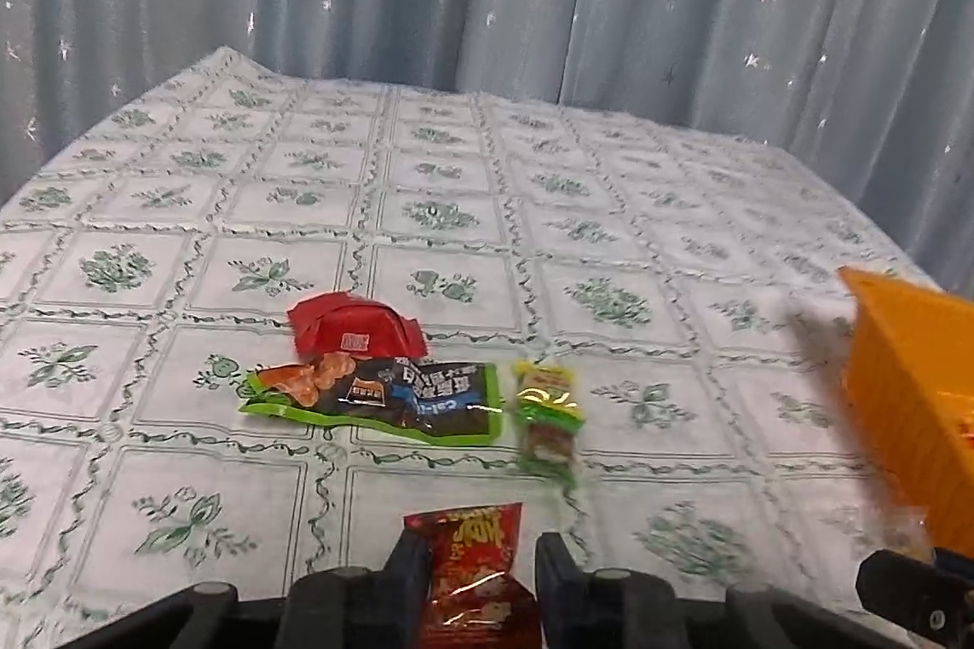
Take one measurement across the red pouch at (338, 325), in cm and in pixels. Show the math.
Actual size ~ 6.6 cm
Edges: (289, 326), (418, 324)
Size in pixels = sqrt((418 - 289)**2 + (326 - 324)**2) = 129 px
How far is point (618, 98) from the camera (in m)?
0.78
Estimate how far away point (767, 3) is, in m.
0.65
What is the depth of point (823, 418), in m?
0.33
